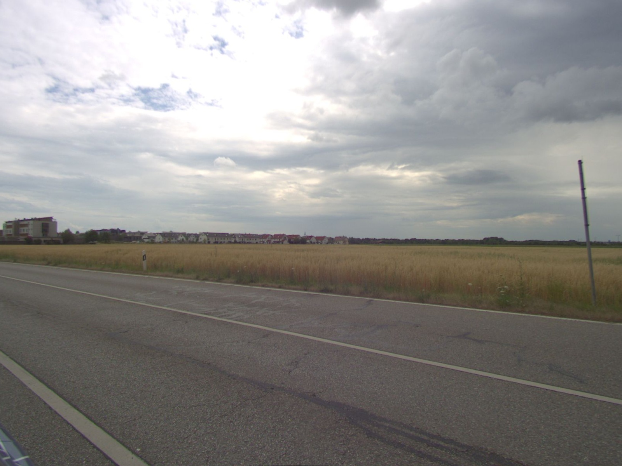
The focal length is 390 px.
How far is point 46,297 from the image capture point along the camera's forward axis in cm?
1006

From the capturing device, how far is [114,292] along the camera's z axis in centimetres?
1084

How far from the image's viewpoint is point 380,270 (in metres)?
11.9

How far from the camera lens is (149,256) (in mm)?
20120

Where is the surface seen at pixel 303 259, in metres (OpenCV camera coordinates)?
(-0.32, 0.98, 14.54)

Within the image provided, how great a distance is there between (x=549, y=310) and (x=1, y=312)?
11.0 m

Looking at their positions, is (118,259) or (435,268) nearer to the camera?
(435,268)

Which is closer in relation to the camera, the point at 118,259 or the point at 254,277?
the point at 254,277

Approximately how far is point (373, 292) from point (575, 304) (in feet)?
13.6

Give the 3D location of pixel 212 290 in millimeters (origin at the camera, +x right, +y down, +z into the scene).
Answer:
(-2877, 1635, 11242)

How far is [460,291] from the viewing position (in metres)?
9.65

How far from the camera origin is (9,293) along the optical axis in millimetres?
11068

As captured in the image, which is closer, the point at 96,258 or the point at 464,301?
the point at 464,301

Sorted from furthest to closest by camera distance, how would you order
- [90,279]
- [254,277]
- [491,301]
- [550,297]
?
[90,279] → [254,277] → [550,297] → [491,301]

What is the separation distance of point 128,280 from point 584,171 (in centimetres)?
1408

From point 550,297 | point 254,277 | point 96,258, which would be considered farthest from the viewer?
point 96,258

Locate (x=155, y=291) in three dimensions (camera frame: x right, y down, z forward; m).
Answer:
(-4.54, 1.64, 11.13)

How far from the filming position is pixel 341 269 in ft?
41.4

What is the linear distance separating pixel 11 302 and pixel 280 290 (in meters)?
6.75

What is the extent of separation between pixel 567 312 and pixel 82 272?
2012 cm

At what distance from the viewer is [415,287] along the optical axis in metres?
10.9

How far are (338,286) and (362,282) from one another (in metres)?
1.43

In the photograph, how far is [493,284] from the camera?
9.81 m
